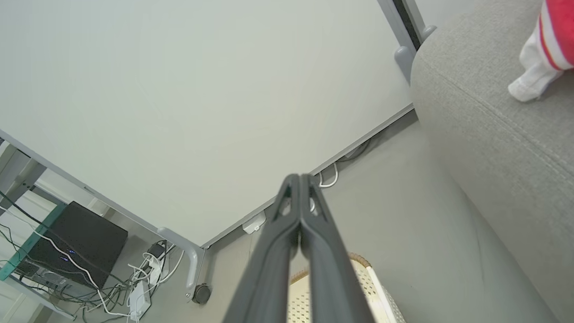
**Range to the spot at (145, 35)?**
approximately 24.0 inches

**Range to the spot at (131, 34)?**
approximately 23.9 inches

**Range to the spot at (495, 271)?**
approximately 16.6 inches

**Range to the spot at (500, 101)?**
approximately 9.1 inches

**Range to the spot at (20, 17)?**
approximately 22.3 inches

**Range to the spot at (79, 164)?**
approximately 31.0 inches

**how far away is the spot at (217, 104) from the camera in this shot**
approximately 28.0 inches

